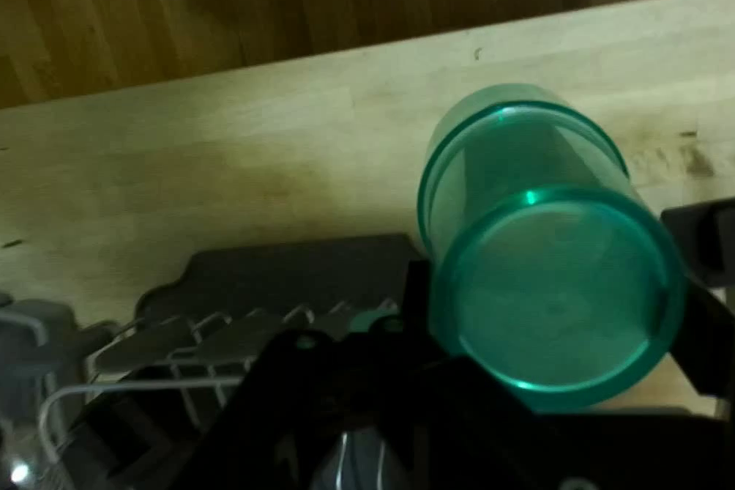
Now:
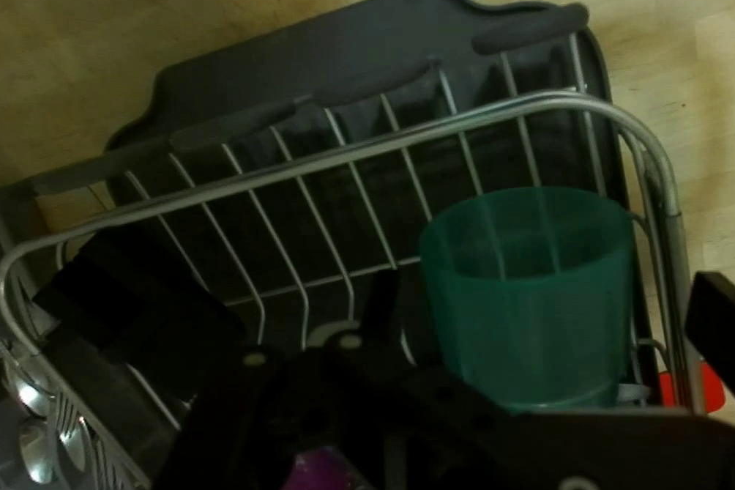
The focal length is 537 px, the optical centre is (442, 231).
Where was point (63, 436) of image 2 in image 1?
out of view
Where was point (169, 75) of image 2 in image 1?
[201, 257]
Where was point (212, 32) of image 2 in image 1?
[241, 229]
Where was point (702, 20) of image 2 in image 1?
hidden
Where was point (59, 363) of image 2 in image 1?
[67, 470]
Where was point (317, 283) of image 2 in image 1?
hidden
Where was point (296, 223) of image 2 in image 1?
hidden
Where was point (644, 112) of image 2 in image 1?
hidden
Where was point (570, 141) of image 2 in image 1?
hidden
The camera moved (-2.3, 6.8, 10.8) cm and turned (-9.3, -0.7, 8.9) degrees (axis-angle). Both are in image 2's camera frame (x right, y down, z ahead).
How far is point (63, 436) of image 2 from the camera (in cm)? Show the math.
Match in image 1: out of view, so can't triangulate
Estimated depth ≈ 42.2 cm
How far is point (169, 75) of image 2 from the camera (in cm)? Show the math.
Match in image 1: (201, 257)
Lens distortion: small
Without the rotation = (201, 257) rotated by (9.3, 0.7, -8.9) degrees = (209, 206)
Parallax in y = 206 − 75 = 131 px
Pixels from centre = 206 − 231 = -25 px
Depth = (focal length × move down − pixels from centre × move ahead) / parallax = (537 × 6.8 − (-25) × 10.8) / 131 = (3651.6 − (-270)) / 131 = 3921.6 / 131 = 29.9 cm
